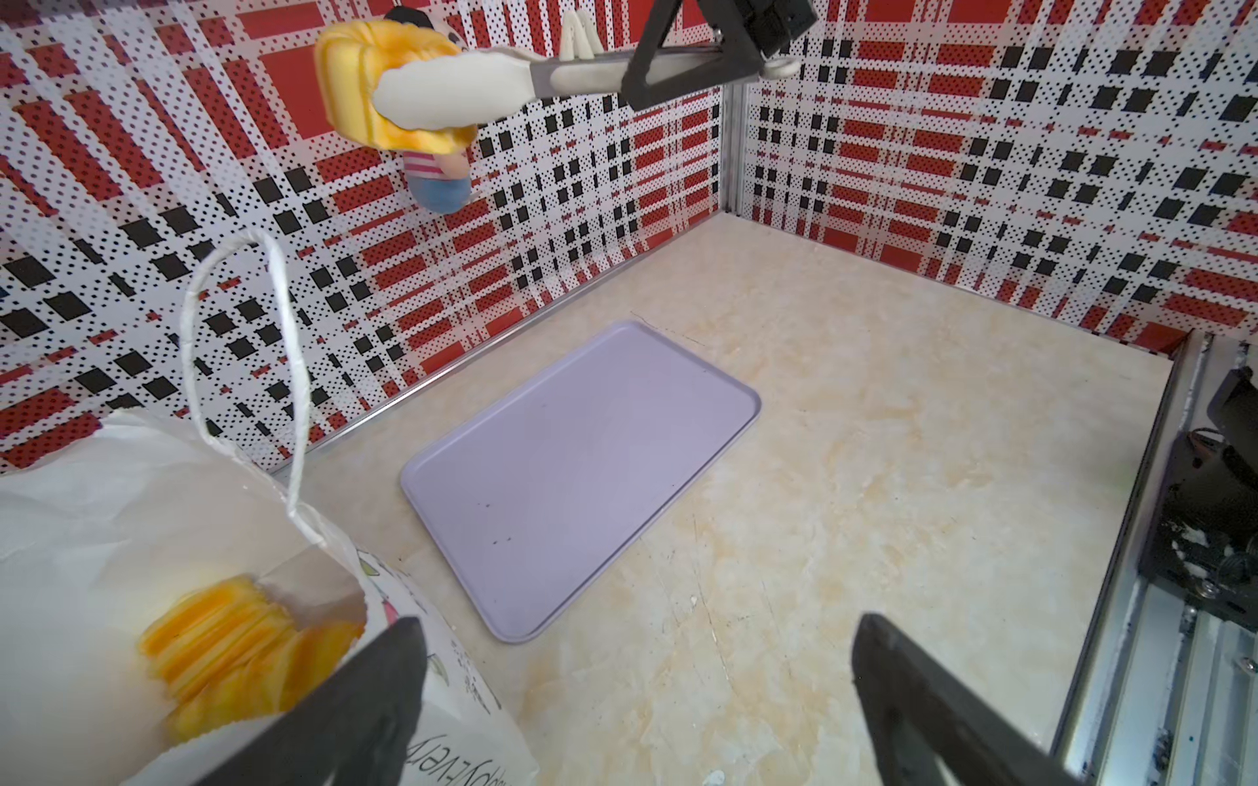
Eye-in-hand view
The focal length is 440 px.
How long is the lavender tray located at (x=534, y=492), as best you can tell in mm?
381 mm

